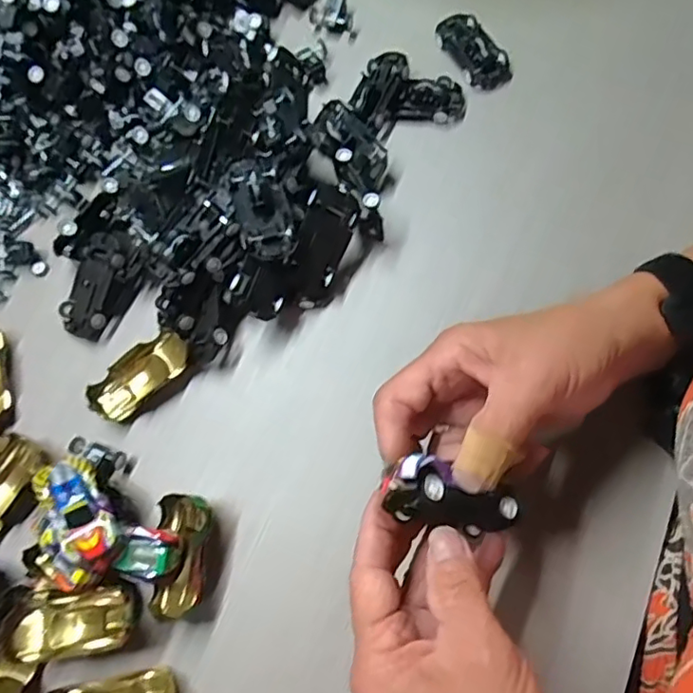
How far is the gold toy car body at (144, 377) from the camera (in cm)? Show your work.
Edge pixels: (98, 414), (183, 340)
True size ≈ 6.8 cm
Apparent size = √((183 − 98)² + (414 − 340)²) = 113 px
Focal length ≈ 580 px
Distance from the camera = focal length × true size / apparent size = 580 × 6.8 / 113 = 34.9 cm
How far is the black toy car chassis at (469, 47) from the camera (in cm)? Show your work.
Edge pixels: (447, 17), (502, 87)
True size ≈ 6.2 cm
Apparent size = √((502 − 447)² + (87 − 17)²) = 89 px
Distance from the camera = focal length × true size / apparent size = 580 × 6.2 / 89 = 40.4 cm
